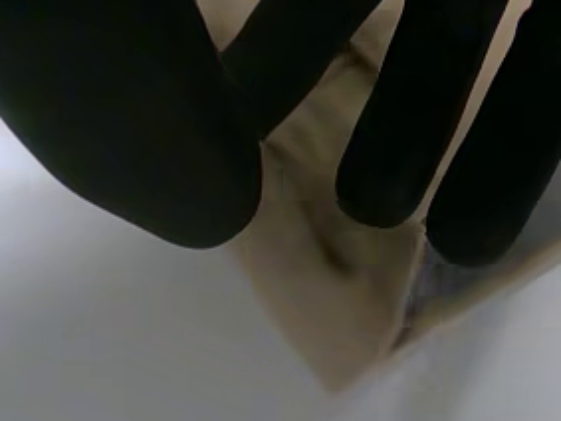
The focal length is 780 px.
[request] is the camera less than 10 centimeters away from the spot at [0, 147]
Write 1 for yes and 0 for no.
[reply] 0
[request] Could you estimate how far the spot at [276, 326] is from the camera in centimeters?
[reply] 20.0
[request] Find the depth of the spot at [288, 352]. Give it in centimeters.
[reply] 20.0
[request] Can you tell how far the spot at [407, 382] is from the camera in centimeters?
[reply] 20.6
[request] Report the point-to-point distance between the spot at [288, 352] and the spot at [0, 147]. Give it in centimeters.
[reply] 8.6
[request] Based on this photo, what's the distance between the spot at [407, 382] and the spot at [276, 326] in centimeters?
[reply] 3.9
